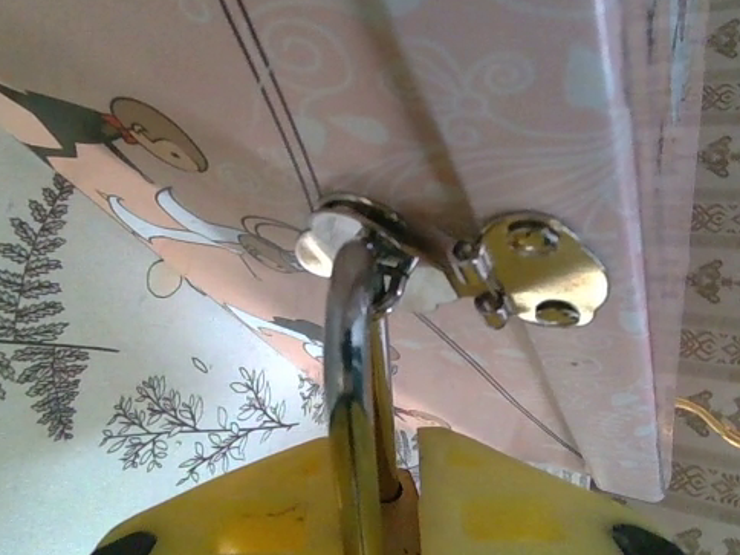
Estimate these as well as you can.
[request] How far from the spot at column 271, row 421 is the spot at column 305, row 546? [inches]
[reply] 3.5 in
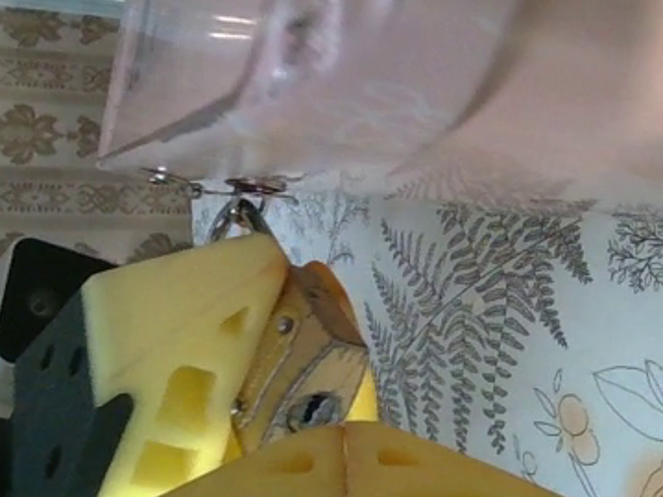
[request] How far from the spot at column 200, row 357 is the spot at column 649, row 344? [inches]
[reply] 3.9 in
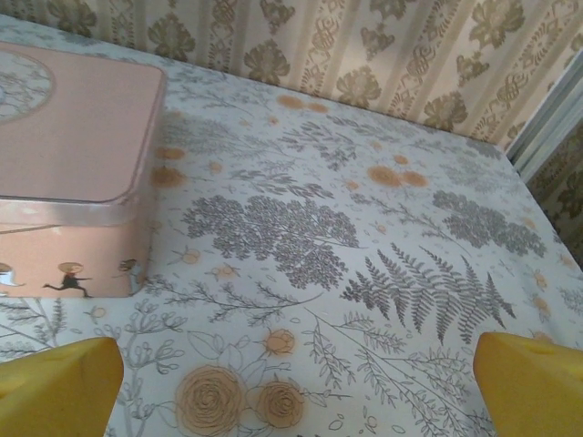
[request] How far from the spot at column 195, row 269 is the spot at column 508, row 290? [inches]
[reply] 11.0 in
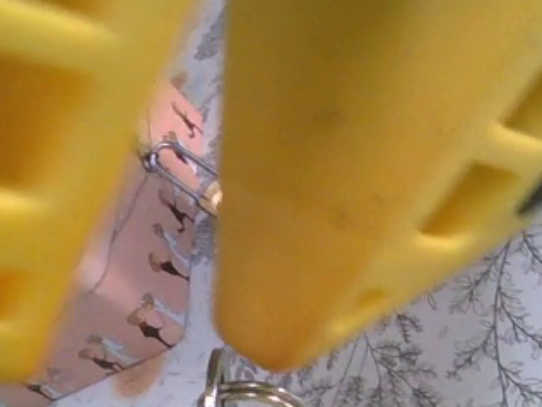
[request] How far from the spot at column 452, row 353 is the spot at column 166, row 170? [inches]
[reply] 9.9 in
